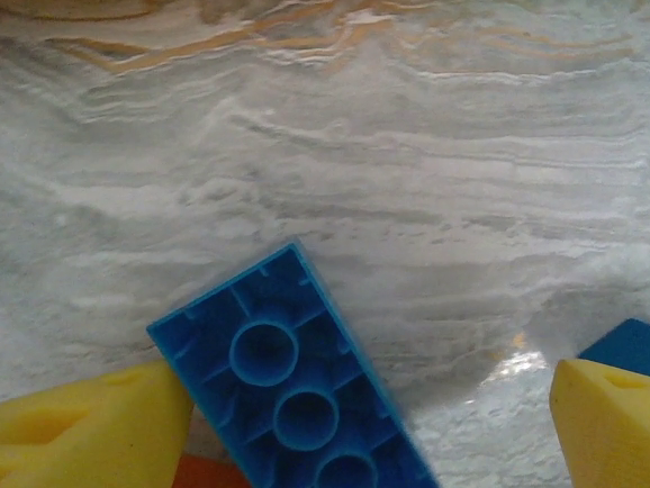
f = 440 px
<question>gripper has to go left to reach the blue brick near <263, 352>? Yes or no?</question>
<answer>yes</answer>
